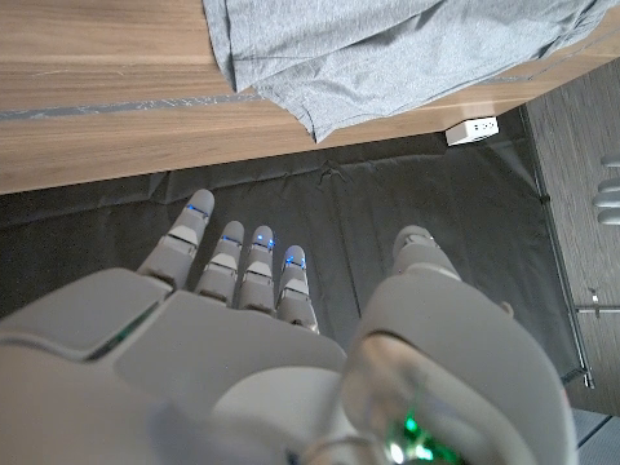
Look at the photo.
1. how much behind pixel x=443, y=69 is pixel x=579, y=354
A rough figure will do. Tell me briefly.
The gap is 23 inches.
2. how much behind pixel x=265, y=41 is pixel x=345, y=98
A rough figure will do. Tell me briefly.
The gap is 7 inches.
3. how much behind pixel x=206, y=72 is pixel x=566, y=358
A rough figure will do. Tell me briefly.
The gap is 28 inches.
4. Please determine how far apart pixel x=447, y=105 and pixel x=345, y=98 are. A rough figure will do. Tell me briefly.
It's about 16 inches.
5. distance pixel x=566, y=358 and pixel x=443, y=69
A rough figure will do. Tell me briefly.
Best guess: 42 inches.
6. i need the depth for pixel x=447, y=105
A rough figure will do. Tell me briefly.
Close to 30 inches.
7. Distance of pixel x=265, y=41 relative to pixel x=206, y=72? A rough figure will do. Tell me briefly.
My estimate is 3 inches.
